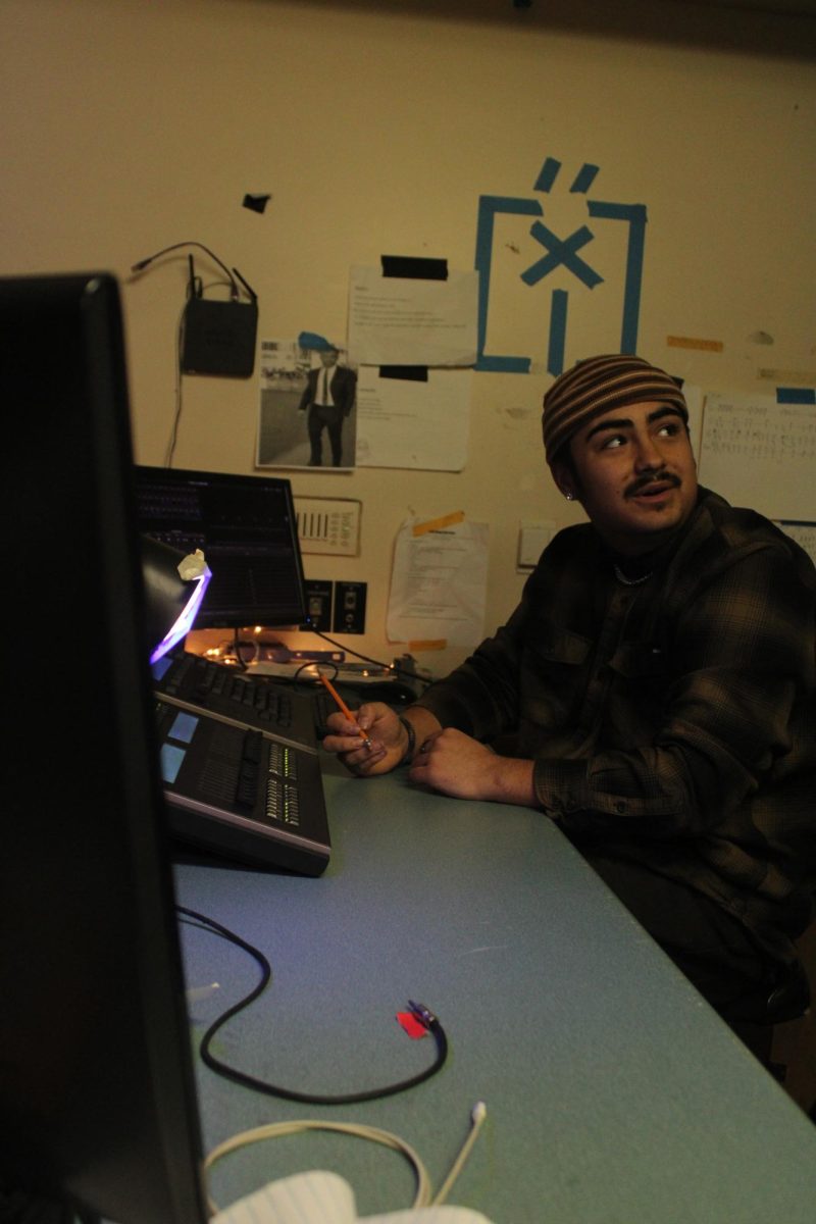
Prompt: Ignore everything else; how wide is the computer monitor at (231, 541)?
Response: 43cm

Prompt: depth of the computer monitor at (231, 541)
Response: 225cm

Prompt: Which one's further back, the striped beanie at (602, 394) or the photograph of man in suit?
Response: The photograph of man in suit

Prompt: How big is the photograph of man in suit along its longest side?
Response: 25cm

